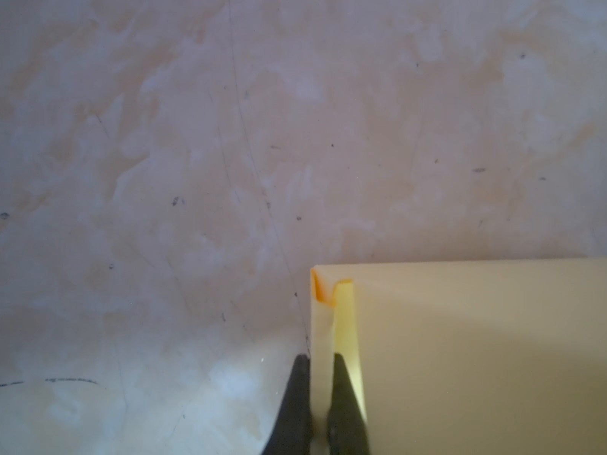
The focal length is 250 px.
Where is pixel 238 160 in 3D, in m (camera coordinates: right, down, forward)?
(-0.030, -0.030, 0.124)

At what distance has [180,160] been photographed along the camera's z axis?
0.124 meters

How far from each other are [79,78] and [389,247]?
16.2cm

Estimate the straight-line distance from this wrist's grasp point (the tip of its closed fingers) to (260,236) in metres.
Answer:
0.061

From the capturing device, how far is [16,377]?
129 millimetres

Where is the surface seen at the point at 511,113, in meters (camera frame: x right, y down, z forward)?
(0.105, -0.053, 0.121)

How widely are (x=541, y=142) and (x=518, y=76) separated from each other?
0.109 ft

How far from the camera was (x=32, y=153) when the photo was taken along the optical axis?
125 mm

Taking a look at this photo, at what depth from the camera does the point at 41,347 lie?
0.128m

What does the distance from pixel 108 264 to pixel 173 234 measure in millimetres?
33

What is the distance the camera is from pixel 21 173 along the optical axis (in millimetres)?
125

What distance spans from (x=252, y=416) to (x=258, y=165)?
0.378 ft

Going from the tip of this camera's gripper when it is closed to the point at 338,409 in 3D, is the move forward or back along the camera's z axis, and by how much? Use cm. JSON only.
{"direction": "back", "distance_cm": 2.6}

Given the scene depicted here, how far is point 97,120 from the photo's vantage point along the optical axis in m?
0.124

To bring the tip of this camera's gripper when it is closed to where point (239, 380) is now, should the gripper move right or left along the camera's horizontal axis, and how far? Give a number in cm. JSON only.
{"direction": "left", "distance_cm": 3.6}

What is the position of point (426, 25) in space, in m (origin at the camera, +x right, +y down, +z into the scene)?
(0.060, -0.092, 0.120)

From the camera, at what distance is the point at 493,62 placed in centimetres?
12.1

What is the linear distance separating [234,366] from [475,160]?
15.2 cm

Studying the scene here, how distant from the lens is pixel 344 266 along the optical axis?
125 millimetres

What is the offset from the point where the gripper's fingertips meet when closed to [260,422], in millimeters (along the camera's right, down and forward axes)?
(-26, 40, 35)

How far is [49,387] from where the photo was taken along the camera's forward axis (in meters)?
0.129
